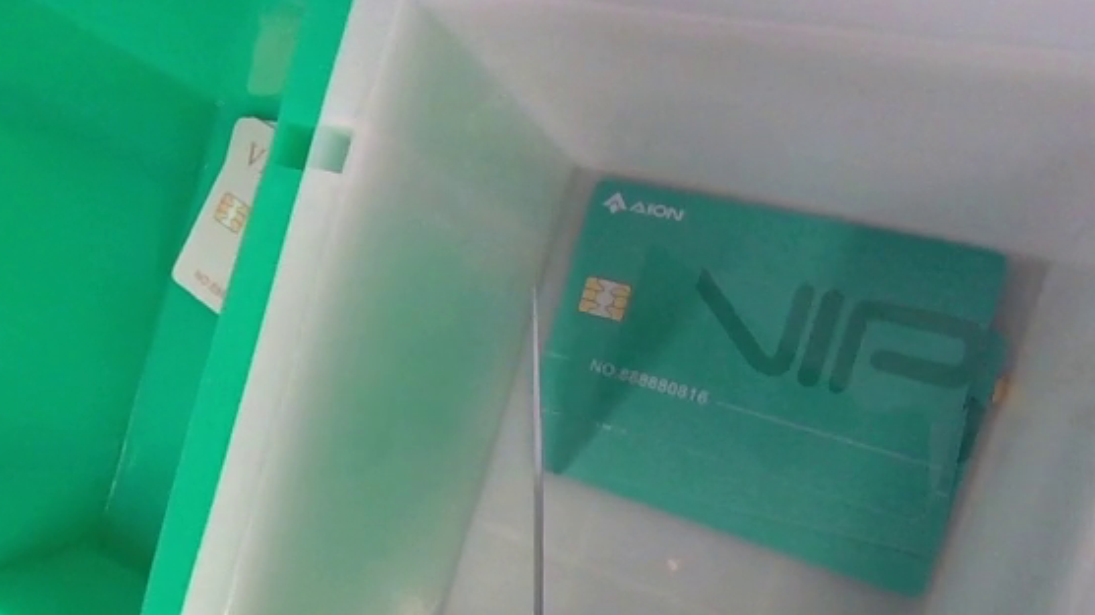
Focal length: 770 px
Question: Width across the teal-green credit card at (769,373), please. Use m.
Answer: 0.088 m

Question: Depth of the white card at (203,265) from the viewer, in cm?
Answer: 22.5 cm

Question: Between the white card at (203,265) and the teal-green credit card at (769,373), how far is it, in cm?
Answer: 16.1 cm

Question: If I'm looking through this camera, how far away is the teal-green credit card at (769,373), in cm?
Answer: 16.0 cm

